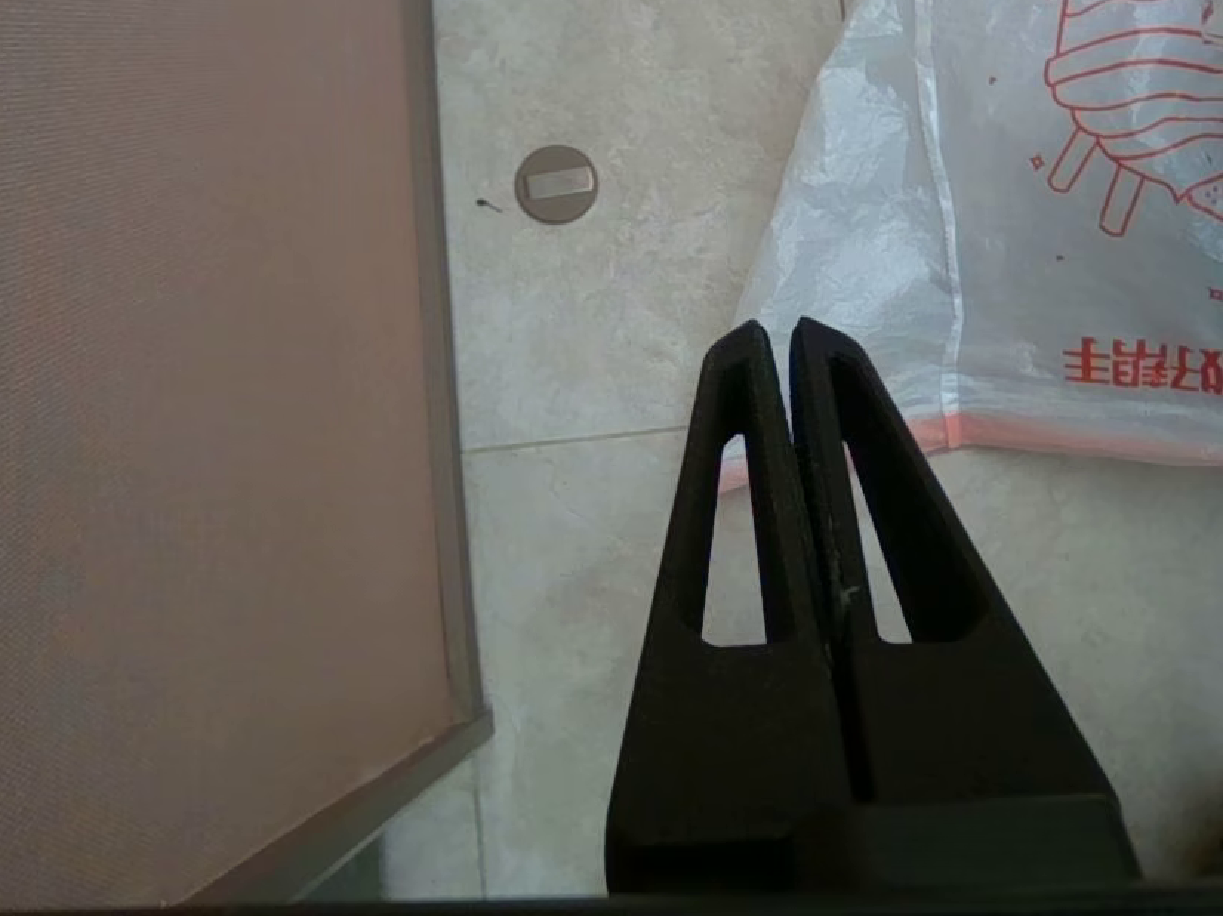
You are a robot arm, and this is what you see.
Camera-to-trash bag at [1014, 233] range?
57.7 cm

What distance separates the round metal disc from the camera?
69.9 cm

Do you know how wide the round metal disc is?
6.0 cm

